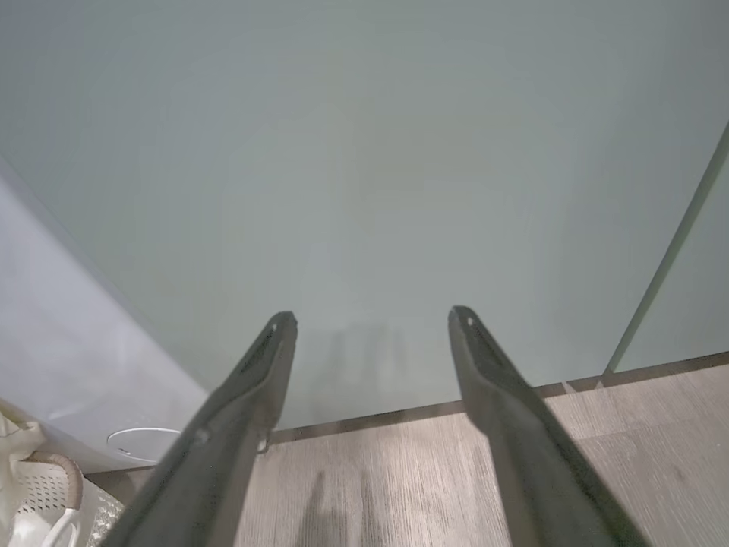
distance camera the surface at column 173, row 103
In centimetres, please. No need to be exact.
18 centimetres.
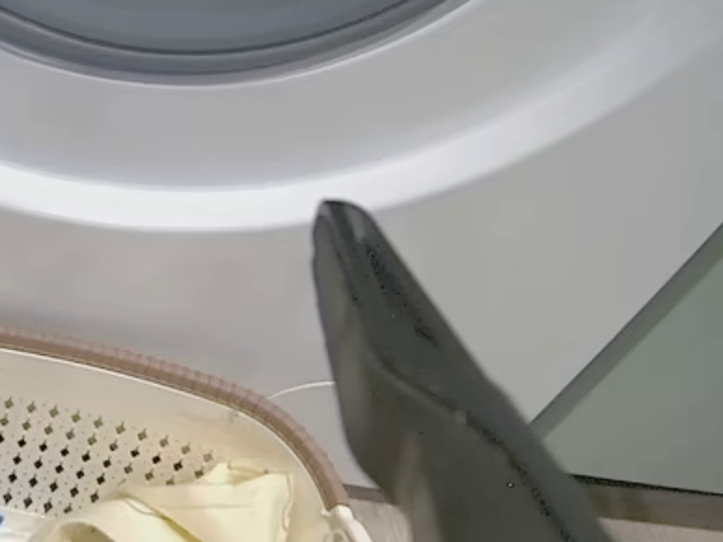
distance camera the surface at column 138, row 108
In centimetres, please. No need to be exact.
39 centimetres.
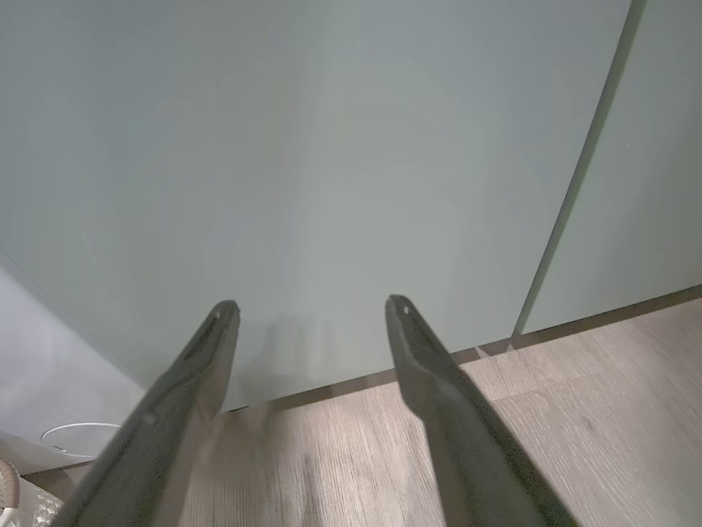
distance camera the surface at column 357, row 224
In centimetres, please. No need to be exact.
27 centimetres.
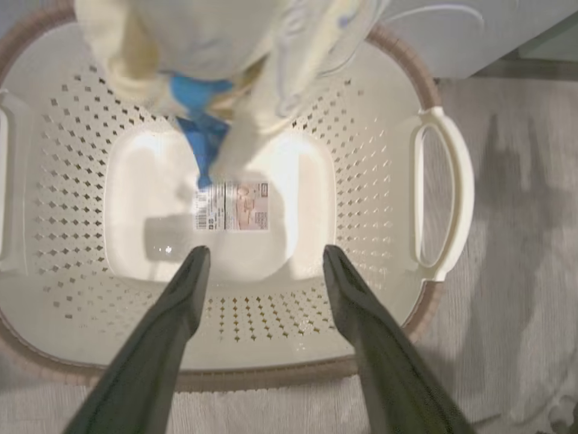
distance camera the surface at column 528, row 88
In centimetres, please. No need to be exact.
40 centimetres.
